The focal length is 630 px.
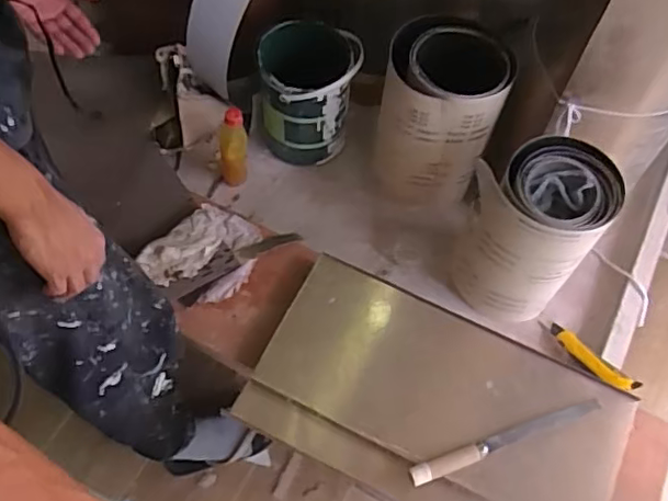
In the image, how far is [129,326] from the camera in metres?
0.917

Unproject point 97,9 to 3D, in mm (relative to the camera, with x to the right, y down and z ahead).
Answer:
(-478, -487, 1293)

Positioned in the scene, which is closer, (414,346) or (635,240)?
(414,346)

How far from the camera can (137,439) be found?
3.621 feet

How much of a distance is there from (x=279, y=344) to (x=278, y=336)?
14 mm

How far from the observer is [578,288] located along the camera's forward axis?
3.775ft

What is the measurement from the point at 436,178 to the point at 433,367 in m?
0.365

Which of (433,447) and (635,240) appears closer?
(433,447)

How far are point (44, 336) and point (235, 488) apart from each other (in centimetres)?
63.3

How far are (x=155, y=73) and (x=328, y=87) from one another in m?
0.381

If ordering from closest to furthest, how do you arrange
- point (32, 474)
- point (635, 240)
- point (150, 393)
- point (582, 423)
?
point (32, 474)
point (582, 423)
point (150, 393)
point (635, 240)

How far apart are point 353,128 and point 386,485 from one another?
0.825 m

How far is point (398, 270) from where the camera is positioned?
117.1 centimetres

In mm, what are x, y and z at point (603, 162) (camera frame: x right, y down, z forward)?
(400, -130, 939)

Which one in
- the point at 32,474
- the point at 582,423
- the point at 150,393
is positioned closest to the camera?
the point at 32,474

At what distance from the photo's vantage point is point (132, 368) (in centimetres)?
95.7

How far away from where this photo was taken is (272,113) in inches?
46.30

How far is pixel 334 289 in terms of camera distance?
1042 mm

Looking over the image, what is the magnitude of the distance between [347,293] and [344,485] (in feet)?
1.618

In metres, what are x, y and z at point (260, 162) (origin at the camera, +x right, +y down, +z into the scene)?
(-0.150, -0.179, 1.298)

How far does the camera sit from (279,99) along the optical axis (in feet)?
3.704

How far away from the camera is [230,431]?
1.290 meters
